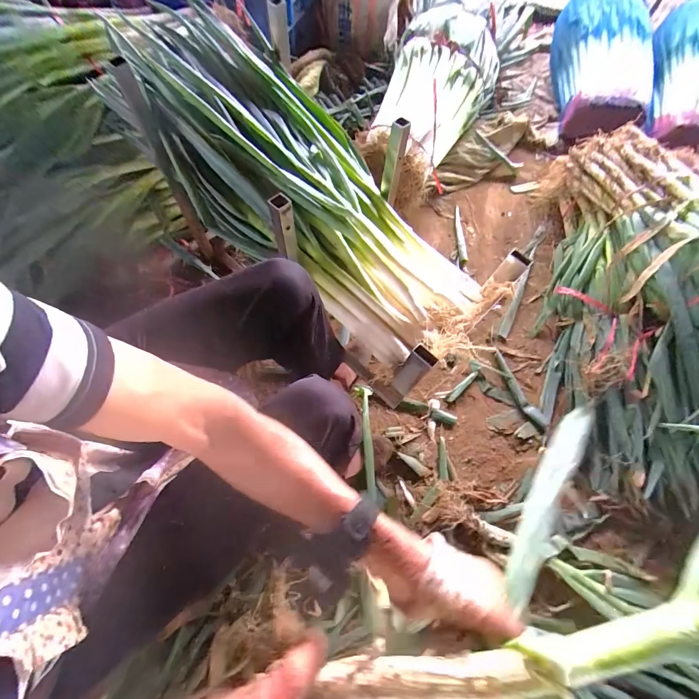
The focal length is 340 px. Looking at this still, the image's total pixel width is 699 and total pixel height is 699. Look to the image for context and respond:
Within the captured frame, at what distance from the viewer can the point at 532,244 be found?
3.349 ft

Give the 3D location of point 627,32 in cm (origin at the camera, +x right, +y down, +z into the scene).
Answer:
(87.7, -99.6, 108.2)

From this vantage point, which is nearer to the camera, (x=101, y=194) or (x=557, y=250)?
(x=101, y=194)

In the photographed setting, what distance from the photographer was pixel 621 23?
1.077 m

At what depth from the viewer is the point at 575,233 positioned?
3.126 ft

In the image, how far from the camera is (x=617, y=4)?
3.558 ft

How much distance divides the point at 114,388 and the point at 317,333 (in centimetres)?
26.8

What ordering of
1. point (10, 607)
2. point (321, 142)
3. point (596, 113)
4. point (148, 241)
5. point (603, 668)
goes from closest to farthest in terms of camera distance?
point (10, 607), point (603, 668), point (321, 142), point (148, 241), point (596, 113)

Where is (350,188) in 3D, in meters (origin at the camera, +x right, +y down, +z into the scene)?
(0.004, -0.312, 0.671)

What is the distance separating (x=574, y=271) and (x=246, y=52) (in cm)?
90.6

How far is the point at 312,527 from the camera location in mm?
313

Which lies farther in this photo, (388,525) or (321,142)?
(321,142)

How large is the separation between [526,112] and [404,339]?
1101 mm

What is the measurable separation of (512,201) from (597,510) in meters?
0.897

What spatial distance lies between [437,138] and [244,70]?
58.4 cm

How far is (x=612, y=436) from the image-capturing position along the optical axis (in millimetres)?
737

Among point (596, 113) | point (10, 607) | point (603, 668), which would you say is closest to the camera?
point (10, 607)

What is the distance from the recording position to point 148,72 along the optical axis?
65.0cm

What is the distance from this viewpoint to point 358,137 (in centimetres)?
100.5

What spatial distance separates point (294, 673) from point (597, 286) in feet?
3.146

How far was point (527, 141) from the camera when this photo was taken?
3.796 feet

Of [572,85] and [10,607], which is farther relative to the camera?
[572,85]

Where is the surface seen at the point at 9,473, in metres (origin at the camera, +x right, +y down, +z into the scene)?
(-0.195, 0.072, 0.196)
